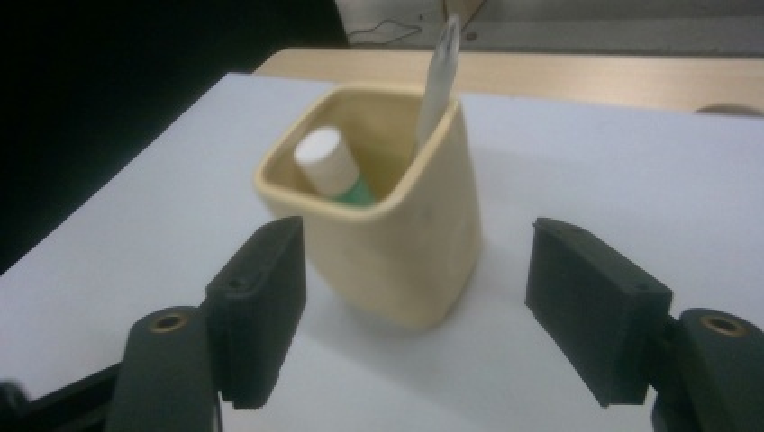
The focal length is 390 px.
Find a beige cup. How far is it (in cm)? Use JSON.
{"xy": [393, 249], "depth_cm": 16.2}
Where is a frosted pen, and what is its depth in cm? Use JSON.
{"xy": [442, 72], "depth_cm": 16.5}
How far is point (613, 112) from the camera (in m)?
0.296
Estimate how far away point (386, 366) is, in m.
0.223
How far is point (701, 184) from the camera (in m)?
0.238
